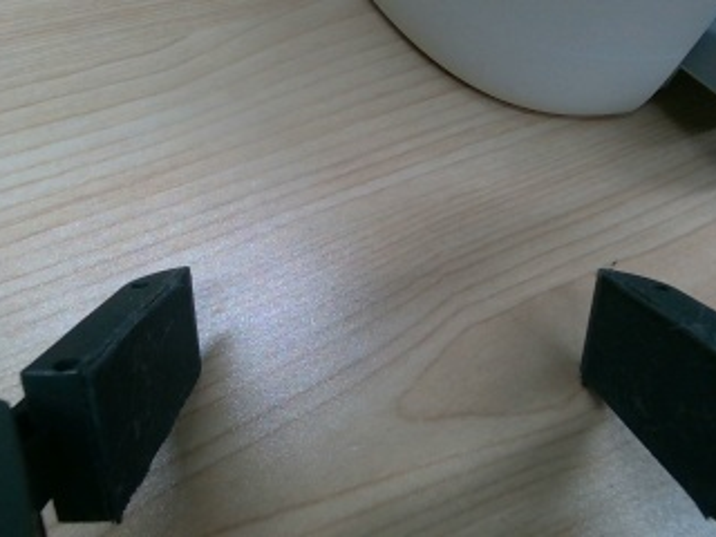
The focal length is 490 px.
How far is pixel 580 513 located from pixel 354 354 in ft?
0.168

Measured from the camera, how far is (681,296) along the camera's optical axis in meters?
0.078

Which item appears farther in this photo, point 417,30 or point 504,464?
point 417,30

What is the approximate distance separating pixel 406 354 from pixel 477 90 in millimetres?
84

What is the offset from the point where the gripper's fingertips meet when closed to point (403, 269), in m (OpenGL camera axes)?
(0.004, 0.007, 0.001)

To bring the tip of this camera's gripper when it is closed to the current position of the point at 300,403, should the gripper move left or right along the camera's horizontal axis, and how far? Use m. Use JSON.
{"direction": "left", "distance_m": 0.018}

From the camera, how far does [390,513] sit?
89 millimetres

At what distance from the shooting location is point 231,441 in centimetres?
9.4

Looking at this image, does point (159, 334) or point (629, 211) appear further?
point (629, 211)

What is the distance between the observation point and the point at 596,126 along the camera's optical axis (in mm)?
137

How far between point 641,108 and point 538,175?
43 millimetres

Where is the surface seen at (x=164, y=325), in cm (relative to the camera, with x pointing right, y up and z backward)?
(-3.1, -0.9, -7.7)

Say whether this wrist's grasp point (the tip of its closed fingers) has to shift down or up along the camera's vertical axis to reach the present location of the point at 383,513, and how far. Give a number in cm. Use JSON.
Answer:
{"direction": "down", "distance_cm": 3.7}

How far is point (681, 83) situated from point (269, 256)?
13.2 centimetres

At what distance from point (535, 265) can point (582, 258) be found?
1.2 cm

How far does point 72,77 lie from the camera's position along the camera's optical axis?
14.0 centimetres

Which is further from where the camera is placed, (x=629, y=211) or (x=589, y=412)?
(x=629, y=211)

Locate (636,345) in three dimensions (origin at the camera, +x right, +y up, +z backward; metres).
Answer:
(0.044, -0.012, -0.078)

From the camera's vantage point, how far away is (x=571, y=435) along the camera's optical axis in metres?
0.097

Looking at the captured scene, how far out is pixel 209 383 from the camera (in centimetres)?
9.9

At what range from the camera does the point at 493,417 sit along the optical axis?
98 mm

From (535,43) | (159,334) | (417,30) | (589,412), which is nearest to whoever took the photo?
(159,334)

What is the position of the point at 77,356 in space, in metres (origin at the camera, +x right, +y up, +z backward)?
(-0.036, -0.011, -0.060)

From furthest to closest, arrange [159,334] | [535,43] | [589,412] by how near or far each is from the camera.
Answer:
1. [535,43]
2. [589,412]
3. [159,334]

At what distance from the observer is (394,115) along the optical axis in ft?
0.449

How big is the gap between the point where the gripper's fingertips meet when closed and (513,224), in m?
0.037
